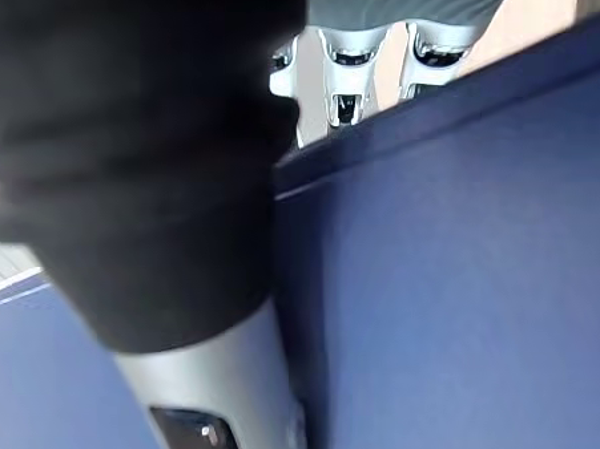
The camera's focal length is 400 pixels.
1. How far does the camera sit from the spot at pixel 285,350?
around 87 mm
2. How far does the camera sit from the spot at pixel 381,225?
around 79 mm
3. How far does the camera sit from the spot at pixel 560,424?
around 82 mm
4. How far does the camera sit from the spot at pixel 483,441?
around 94 mm
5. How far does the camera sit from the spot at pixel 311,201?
around 83 mm
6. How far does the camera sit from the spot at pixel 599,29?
around 60 mm
